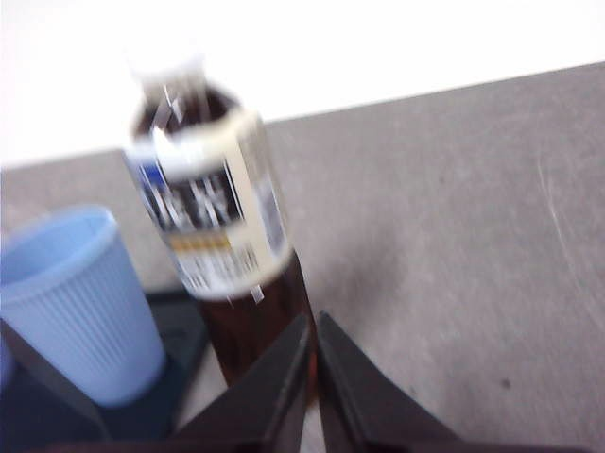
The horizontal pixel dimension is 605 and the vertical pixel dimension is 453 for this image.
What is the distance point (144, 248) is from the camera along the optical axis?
448 mm

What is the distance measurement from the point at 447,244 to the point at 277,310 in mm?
190

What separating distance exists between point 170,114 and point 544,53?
637 millimetres

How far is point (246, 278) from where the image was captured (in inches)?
7.91

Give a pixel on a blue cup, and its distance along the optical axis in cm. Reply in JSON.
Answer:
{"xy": [75, 302], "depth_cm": 23.4}

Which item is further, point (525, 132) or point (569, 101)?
point (569, 101)

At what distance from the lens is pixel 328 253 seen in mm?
377

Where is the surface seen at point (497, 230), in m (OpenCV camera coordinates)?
(0.155, 0.005, 0.354)

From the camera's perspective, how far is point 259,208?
0.193 metres

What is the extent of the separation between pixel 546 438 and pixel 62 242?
1.022ft

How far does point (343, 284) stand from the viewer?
338 mm

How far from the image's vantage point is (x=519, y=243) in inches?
13.19

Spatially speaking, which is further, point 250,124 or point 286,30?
point 286,30

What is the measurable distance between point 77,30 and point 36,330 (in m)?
0.592

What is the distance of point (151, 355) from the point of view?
0.289 metres

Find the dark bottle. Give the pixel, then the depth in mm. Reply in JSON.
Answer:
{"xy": [219, 237], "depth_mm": 187}

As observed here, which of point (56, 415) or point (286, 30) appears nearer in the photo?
point (56, 415)

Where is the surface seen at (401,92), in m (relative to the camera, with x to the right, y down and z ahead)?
(0.144, -0.210, 0.677)

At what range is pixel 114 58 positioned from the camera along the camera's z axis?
680 millimetres
